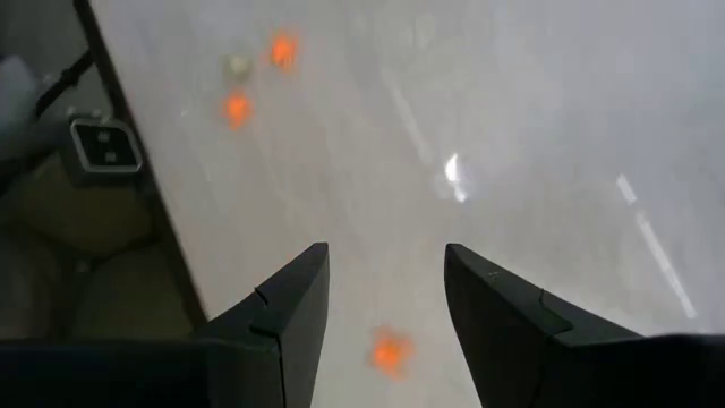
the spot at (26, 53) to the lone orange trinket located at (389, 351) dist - 46.4 cm
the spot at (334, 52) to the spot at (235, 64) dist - 8.2 cm
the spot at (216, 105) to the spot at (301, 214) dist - 11.0 cm
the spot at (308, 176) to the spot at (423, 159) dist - 8.0 cm
